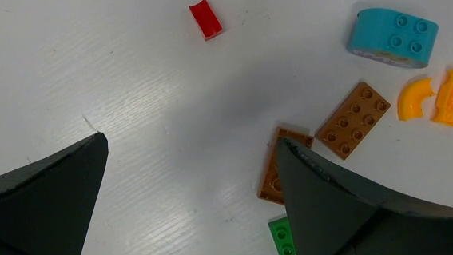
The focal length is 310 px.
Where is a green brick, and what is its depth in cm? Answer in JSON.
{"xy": [279, 228], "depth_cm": 27.2}
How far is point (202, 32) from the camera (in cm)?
26.4
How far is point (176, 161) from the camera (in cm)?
27.8
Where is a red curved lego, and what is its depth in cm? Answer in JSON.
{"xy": [208, 22], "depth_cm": 26.4}
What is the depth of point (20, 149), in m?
0.278
